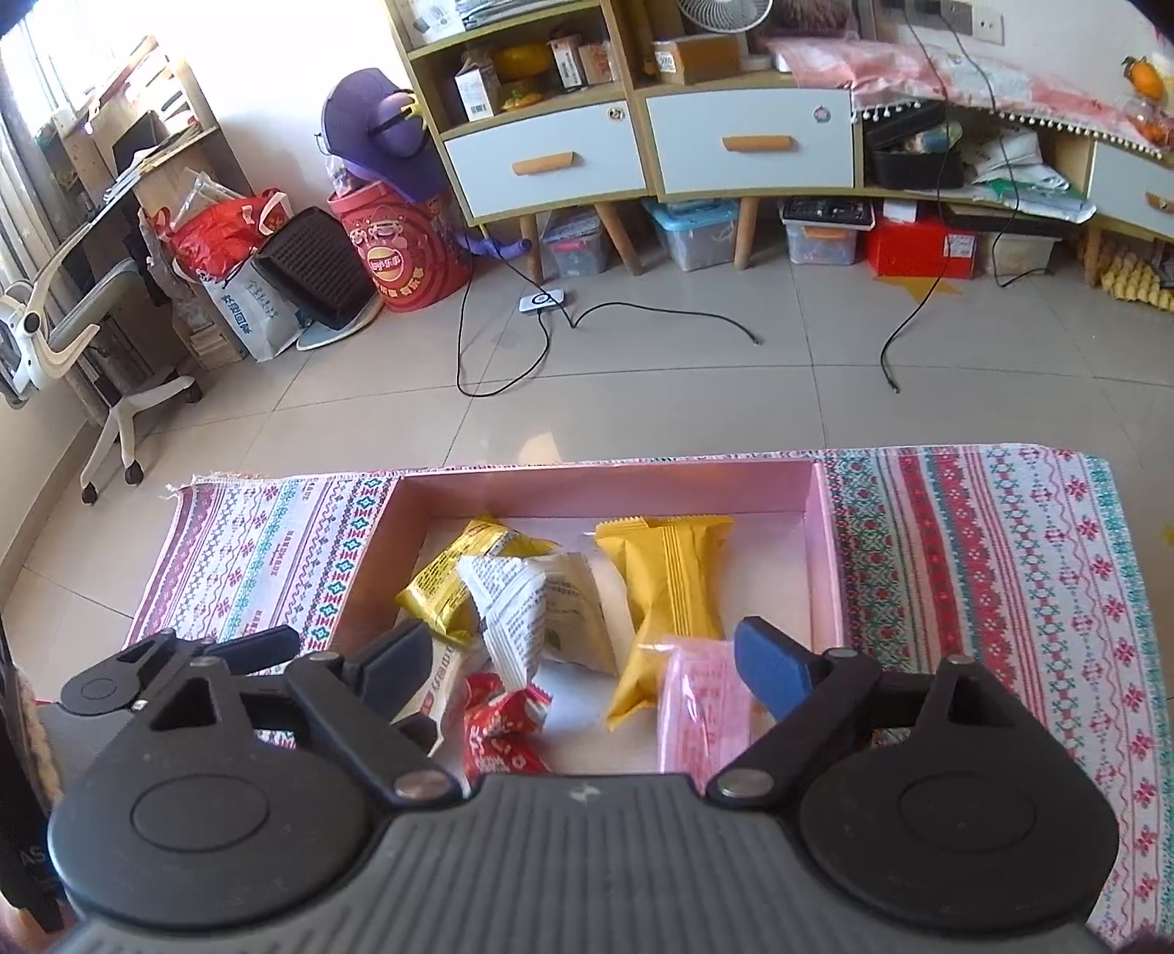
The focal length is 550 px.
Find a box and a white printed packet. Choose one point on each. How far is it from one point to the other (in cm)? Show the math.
Box: pixel (698, 57), depth ≈ 68.2 cm
White printed packet: pixel (536, 604), depth ≈ 23.5 cm
Gap in the image plane ≈ 82.1 cm
Depth gap = 68.2 - 23.5 = 44.7 cm
Distance = √(gap in the image plane² + depth gap²) = √(82.1² + 44.7²) = 93.5 cm
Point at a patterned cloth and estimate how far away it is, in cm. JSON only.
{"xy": [996, 555], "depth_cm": 24.6}
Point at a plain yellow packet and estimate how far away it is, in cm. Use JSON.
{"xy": [666, 561], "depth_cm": 24.7}
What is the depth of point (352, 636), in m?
0.282
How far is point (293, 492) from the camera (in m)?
0.420
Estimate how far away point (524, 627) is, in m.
0.234
